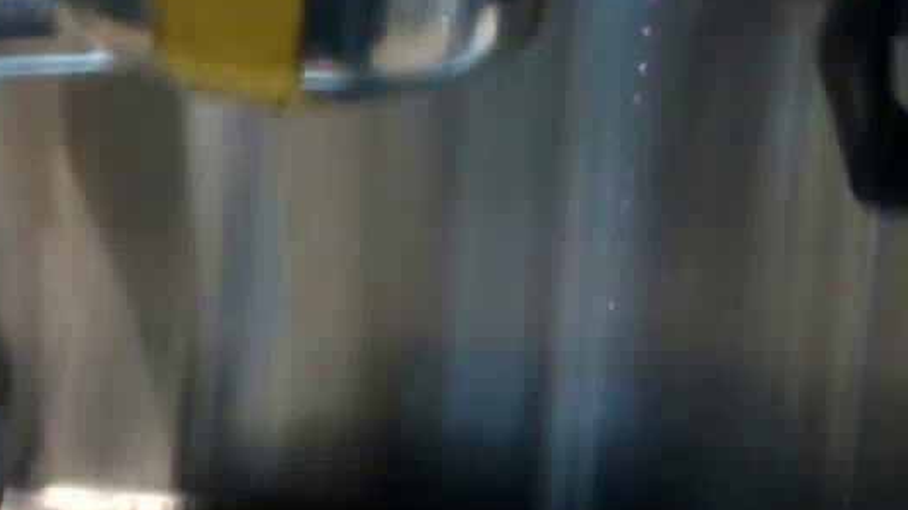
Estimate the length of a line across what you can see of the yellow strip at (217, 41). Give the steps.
Physical size ~ 1.4 cm
Endpoints: (156, 41), (298, 41)
Size in pixels = 298 - 156 = 142 px
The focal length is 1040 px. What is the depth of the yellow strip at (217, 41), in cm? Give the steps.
Distance = focal length * physical size / size in pixels = 1040 * 1.4 / 142 = 10.3 cm
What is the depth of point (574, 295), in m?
0.212
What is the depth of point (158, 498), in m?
0.247
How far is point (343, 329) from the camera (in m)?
0.221
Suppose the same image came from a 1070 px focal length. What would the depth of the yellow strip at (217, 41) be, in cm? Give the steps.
Distance = focal length * physical size / size in pixels = 1070 * 1.4 / 142 = 10.5 cm
